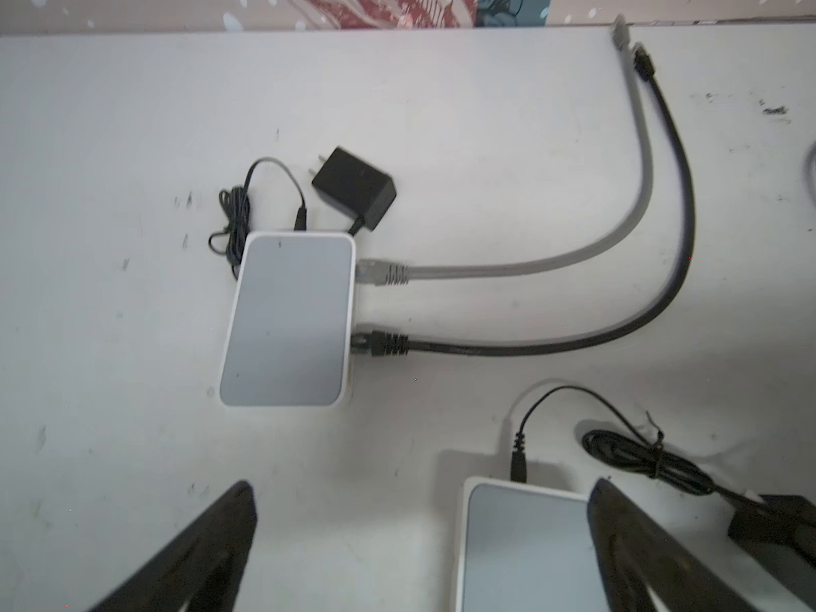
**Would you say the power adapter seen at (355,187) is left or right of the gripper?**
left

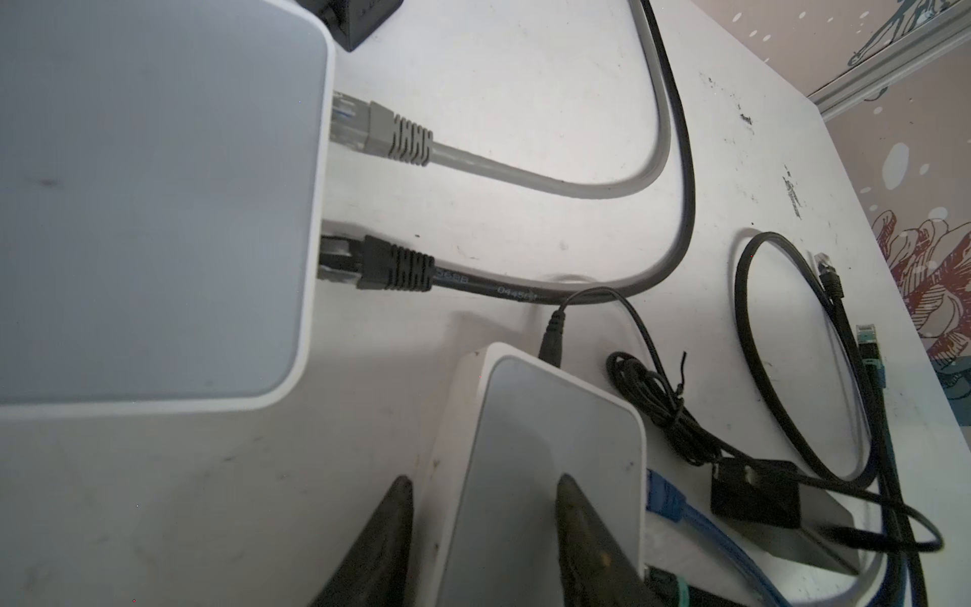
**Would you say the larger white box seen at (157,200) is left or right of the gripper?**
left

